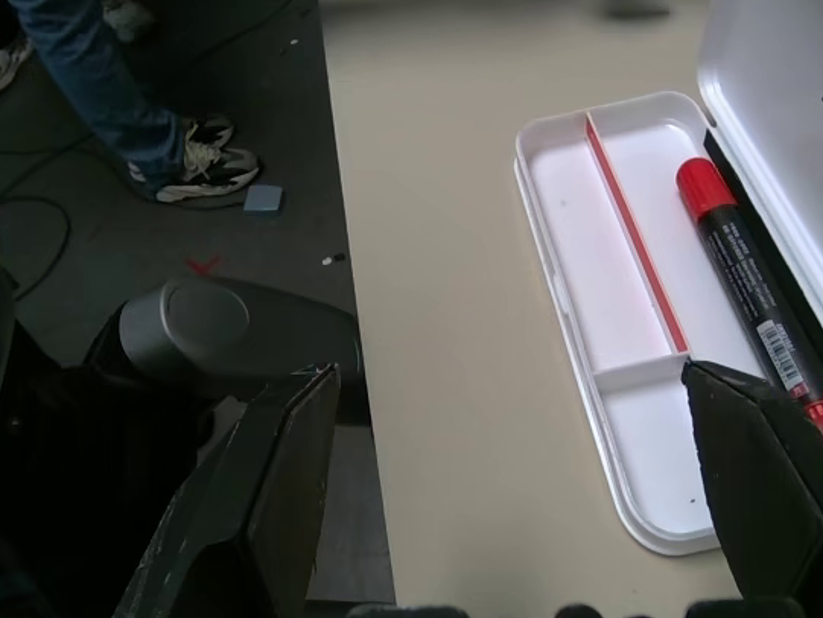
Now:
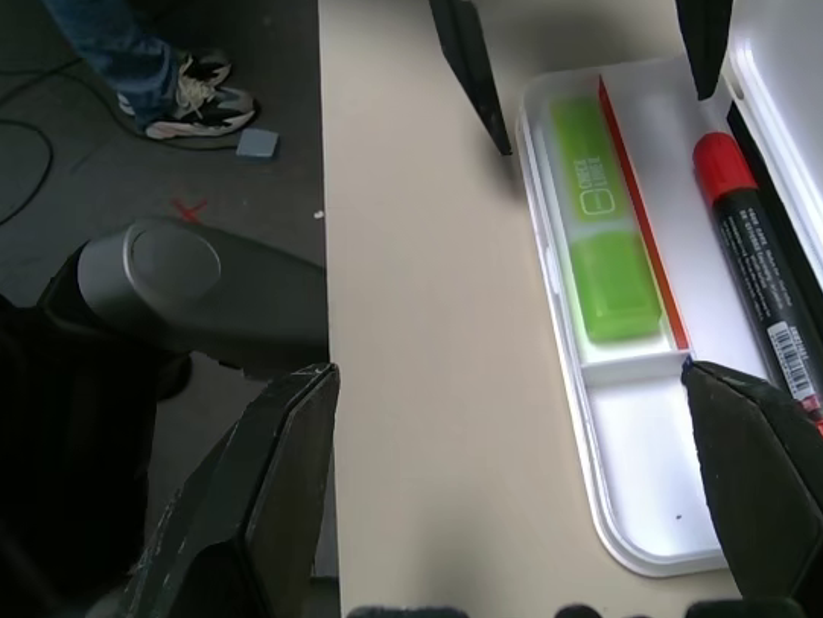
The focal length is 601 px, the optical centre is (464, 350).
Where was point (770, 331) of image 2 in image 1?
[759, 329]
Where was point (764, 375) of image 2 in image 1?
[758, 370]
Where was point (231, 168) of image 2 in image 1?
[240, 223]
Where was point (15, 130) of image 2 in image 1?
[34, 204]
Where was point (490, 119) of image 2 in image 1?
moved
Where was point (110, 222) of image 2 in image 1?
[127, 285]
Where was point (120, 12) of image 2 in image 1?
[130, 88]
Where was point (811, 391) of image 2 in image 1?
[800, 379]
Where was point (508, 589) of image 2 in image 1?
[546, 577]
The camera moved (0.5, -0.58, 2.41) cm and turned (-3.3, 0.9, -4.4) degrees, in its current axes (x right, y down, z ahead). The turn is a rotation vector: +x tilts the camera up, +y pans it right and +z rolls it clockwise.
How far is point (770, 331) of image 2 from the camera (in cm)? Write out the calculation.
Same point in image 1: (759, 329)
Lens distortion: small
Corrected for the turn = (759, 329) rotated by (3.3, -0.9, 4.4) degrees = (750, 317)
Shift in x = 750 - 770 = -20 px
Pixels from centre = 750 - 464 = 286 px
Depth = (focal length × move right - pixels from centre × move ahead) / shift = (601 × 0.5 - 286 × 2.41) / (-20) = (300.5 - 689.26) / (-20) = -388.76 / (-20) = 19.4 cm
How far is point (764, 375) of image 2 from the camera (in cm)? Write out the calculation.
Same point in image 1: (758, 370)
Lens distortion: small
Corrected for the turn = (758, 370) rotated by (3.3, -0.9, 4.4) degrees = (745, 357)
Shift in x = 745 - 764 = -19 px
Pixels from centre = 745 - 464 = 281 px
Depth = (focal length × move right - pixels from centre × move ahead) / shift = (601 × 0.5 - 281 × 2.41) / (-19) = (300.5 - 677.21) / (-19) = -376.71 / (-19) = 19.8 cm
